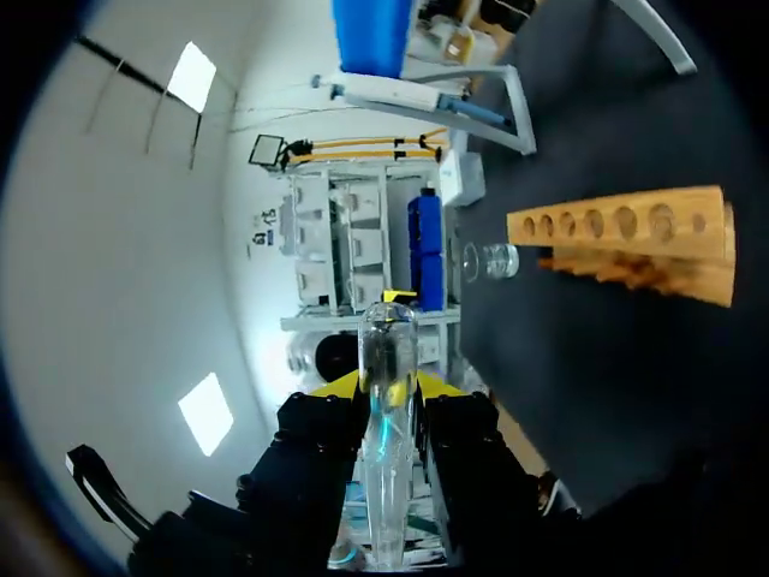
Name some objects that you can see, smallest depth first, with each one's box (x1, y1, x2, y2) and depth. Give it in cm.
- small glass beaker: [463, 243, 519, 282], 38.3 cm
- white box: [439, 149, 485, 207], 47.9 cm
- white box: [347, 183, 381, 222], 171.4 cm
- blue plastic box: [409, 196, 442, 255], 171.5 cm
- white box: [293, 177, 329, 213], 174.5 cm
- white box: [350, 228, 383, 267], 174.9 cm
- white box: [350, 273, 384, 311], 180.0 cm
- blue plastic box: [411, 252, 443, 311], 180.2 cm
- white box: [294, 219, 330, 261], 181.8 cm
- white box: [296, 261, 330, 304], 183.6 cm
- metal shelf: [281, 305, 460, 332], 187.9 cm
- white box: [417, 332, 440, 365], 198.5 cm

